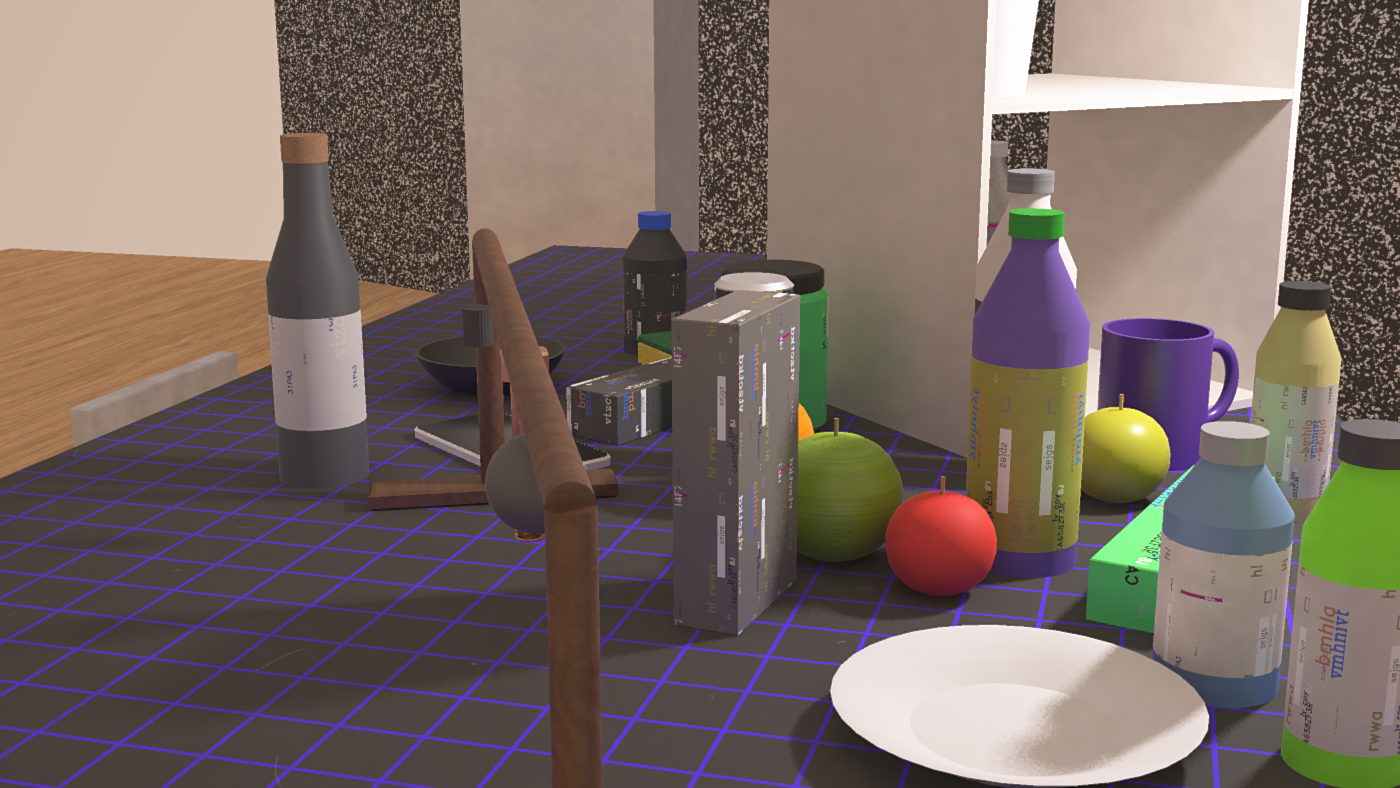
Q: Tell me which of the cap seen at (477, 326) and the point at (907, 386) is more distant from the lens.
A: The point at (907, 386).
Q: Now find how far the cap seen at (477, 326) is from the point at (1395, 355).
A: Around 3.281 m.
Q: quick check: the point at (419, 505) or the plate seen at (1019, 705) closer to cam?
A: The plate seen at (1019, 705).
Q: What's the camera depth reading for the bottle seen at (1298, 393)?
A: Around 0.976 m.
Q: What's nearer the camera in this picture, the point at (1044, 118) or the point at (617, 564)?
A: The point at (617, 564).
Q: Can you tell how far the point at (1140, 335) is from the camera?
A: Around 1.150 m.
